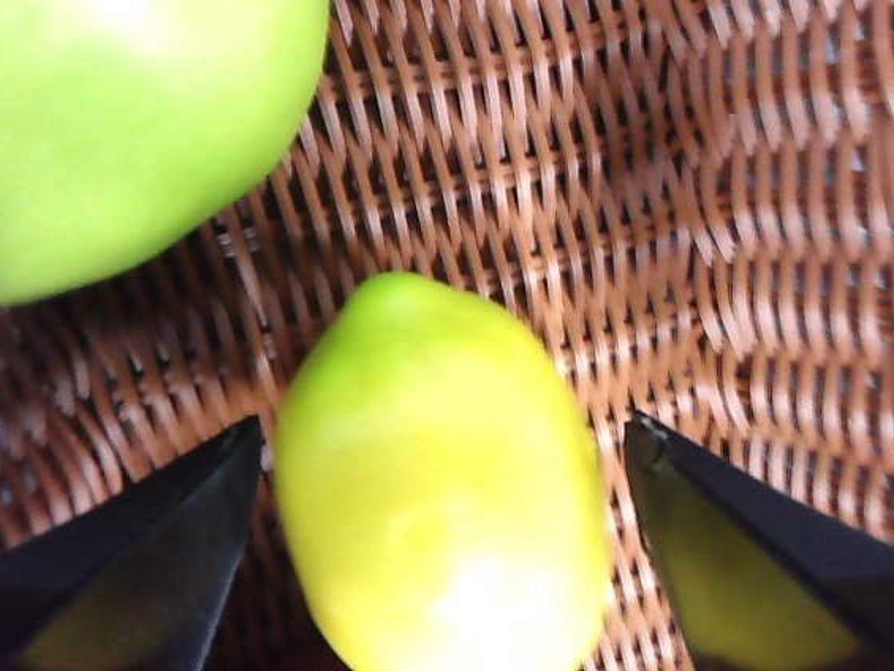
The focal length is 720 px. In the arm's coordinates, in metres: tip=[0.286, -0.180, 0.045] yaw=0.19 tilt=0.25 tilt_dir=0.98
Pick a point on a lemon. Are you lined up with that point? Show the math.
Lemon: pixel (443, 497)
Where the gripper would land: (444, 437)
Error right in the image ≈ -0.005 m
Error up in the image ≈ 0.000 m
Image right, in the arm's axes = (cos(yaw), sin(yaw)) = (cos(0.19), sin(0.19)) = (0.982, 0.189)
Image up, in the arm's axes = (-sin(yaw), cos(yaw)) = (-0.189, 0.982)
Move = error right * image right + error up * image up = -0.005 * (0.982, 0.189) + 0.000 * (-0.189, 0.982) = (-0.005, -0.001) m
Goal = tip + move = (0.286, -0.180) + (-0.005, -0.001) = (0.281, -0.181) m
Length of the move = sqrt((-0.005)^2 + (-0.001)^2) = 0.005 m
Lined up (within 0.02 m)? 0.005 < 0.02, so yes
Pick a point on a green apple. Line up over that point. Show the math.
Green apple: pixel (103, 87)
Where the gripper would land: (444, 437)
Error right in the image ≈ -0.044 m
Error up in the image ≈ 0.057 m
Image right, in the arm's axes = (cos(yaw), sin(yaw)) = (cos(0.19), sin(0.19)) = (0.982, 0.189)
Image up, in the arm's axes = (-sin(yaw), cos(yaw)) = (-0.189, 0.982)
Move = error right * image right + error up * image up = -0.044 * (0.982, 0.189) + 0.057 * (-0.189, 0.982) = (-0.054, 0.048) m
Goal = tip + move = (0.286, -0.180) + (-0.054, 0.048) = (0.232, -0.132) m
Length of the move = sqrt((-0.054)^2 + 0.048^2) = 0.072 m
Already lined up (within 0.02 m)? 0.072 >= 0.02, so no
